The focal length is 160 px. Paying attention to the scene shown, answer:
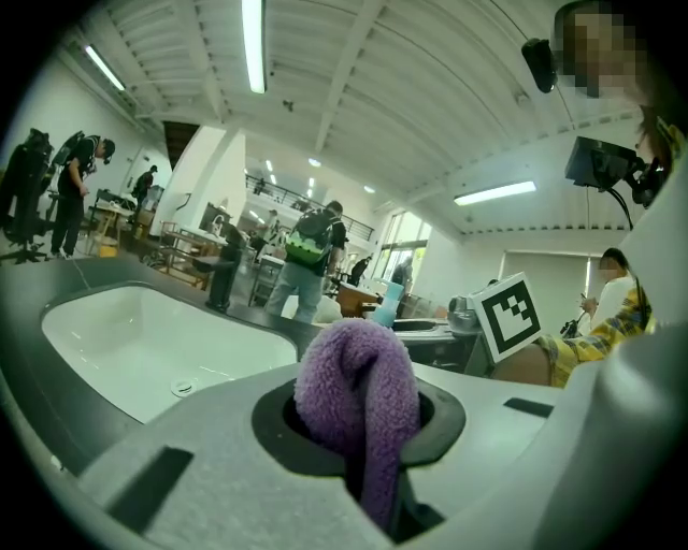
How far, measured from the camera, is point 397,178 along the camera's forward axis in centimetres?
273.0

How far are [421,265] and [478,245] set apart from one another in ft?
5.605

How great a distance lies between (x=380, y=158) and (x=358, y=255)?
3304mm

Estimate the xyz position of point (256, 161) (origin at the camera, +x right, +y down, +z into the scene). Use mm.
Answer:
(-3094, -3745, 4292)

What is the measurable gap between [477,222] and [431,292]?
2077 millimetres

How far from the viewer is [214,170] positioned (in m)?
1.897

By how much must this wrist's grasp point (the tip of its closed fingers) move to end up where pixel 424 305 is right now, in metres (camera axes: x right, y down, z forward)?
(1.893, 0.743, 3.836)

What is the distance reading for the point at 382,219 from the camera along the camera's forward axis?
5.436 metres

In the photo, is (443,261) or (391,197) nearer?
(391,197)

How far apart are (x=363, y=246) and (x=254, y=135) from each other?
420.3cm

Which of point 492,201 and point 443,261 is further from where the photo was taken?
point 443,261

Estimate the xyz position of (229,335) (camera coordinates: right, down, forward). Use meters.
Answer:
(-0.245, 0.124, 0.275)

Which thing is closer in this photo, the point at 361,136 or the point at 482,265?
the point at 361,136

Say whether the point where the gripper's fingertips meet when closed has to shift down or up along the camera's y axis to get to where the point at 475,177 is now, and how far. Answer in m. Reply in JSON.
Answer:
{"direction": "up", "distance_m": 1.518}

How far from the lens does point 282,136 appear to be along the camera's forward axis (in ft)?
6.997

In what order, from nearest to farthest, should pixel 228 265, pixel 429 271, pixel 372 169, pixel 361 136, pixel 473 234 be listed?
pixel 228 265
pixel 361 136
pixel 372 169
pixel 473 234
pixel 429 271

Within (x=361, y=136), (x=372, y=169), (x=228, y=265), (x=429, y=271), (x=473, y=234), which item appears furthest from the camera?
(x=429, y=271)

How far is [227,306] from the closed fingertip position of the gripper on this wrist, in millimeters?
410

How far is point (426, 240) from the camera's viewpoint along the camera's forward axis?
448.9cm

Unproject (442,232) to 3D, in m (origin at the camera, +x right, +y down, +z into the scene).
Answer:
(2.191, -1.009, 3.512)

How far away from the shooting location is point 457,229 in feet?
11.817

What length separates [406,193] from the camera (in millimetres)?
2999

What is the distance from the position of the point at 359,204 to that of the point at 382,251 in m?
1.786

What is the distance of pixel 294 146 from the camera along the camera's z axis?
87.79 inches

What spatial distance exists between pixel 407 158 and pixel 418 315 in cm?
351.4

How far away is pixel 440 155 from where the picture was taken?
1.809 metres

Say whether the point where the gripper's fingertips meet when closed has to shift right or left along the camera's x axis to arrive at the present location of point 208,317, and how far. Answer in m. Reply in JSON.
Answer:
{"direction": "left", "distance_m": 0.321}
